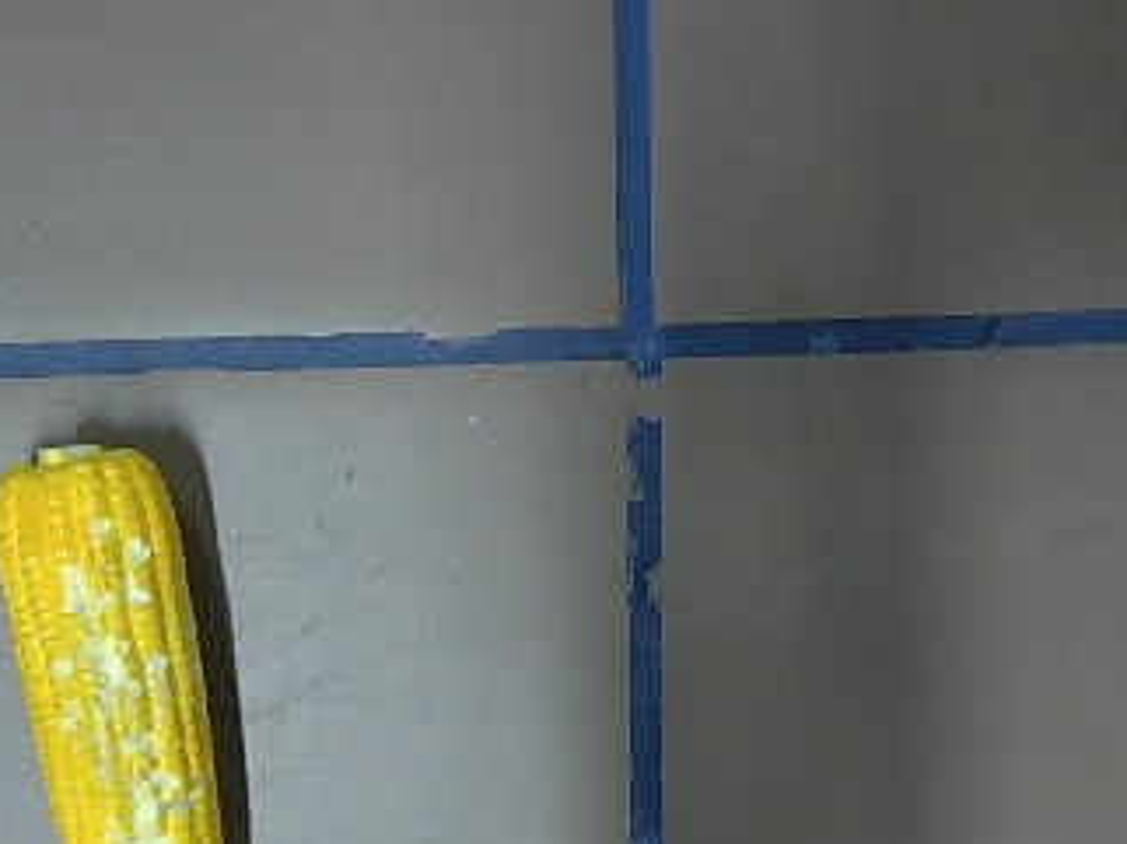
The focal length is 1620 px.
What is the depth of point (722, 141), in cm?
45.9
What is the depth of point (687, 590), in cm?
48.7
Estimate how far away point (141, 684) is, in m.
0.457
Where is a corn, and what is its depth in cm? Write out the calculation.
Position in the image: (124, 754)
Edge pixels: (41, 765), (210, 733)
Size in the image = √((210 − 41)² + (765 − 733)²) = 172 px
Actual size ≈ 4.8 cm
Depth = focal length × actual size ÷ size in the image = 1620 × 4.8 ÷ 172 = 45.2 cm
